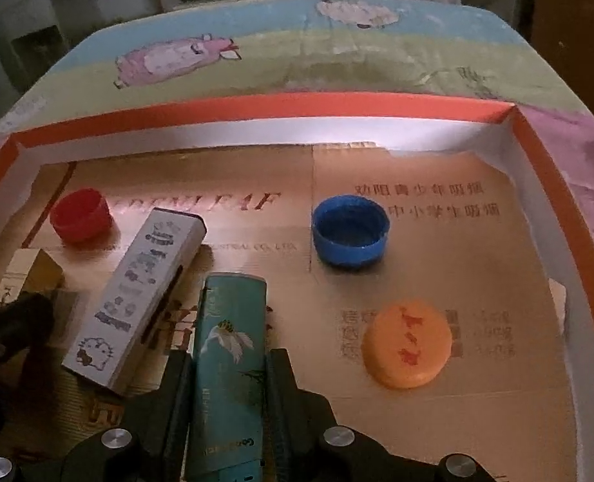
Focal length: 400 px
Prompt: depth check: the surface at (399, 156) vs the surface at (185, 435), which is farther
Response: The surface at (399, 156), I'd say.

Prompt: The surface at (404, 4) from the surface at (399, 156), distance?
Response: ~12.4 inches

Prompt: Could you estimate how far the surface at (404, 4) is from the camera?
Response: I'd estimate 15.6 inches.

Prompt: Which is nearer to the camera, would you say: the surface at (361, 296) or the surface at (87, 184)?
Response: The surface at (361, 296) is closer.

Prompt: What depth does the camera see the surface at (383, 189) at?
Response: Around 7.2 inches.

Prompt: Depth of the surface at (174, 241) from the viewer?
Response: About 5.8 inches from the camera.

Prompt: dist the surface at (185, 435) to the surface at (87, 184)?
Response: Looks like 6.6 inches.

